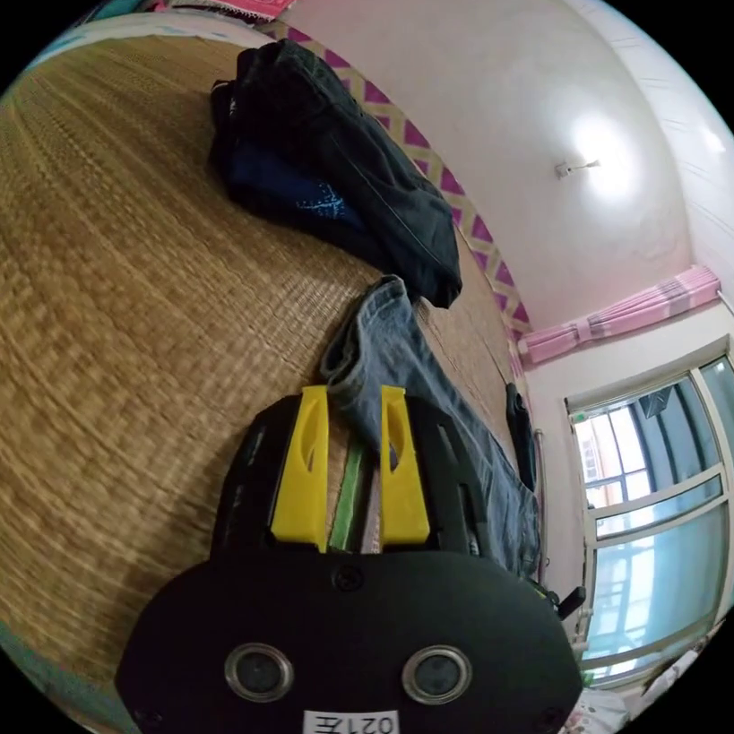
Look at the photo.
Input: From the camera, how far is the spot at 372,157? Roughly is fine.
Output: 16 cm
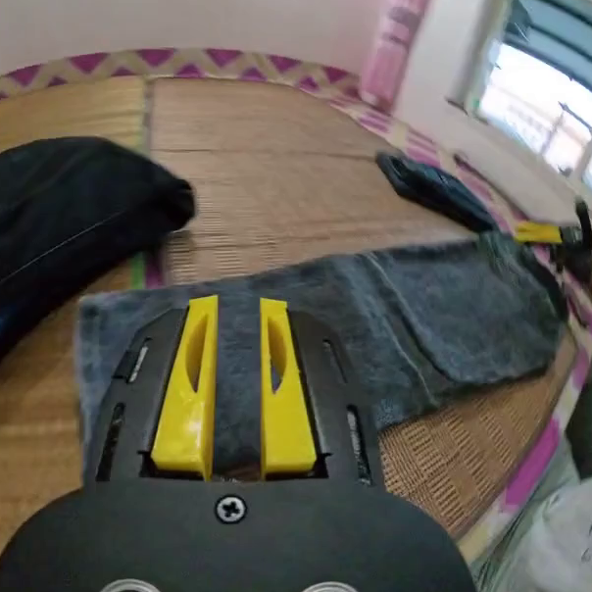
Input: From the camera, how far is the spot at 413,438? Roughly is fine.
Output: 25 cm
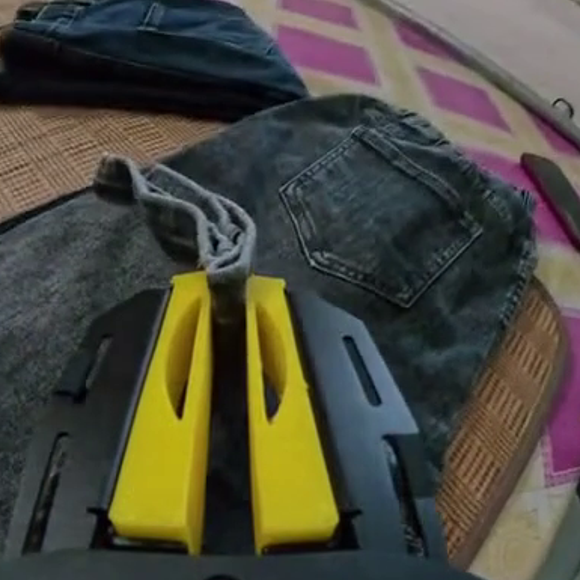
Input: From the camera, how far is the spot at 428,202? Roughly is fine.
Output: 35 cm
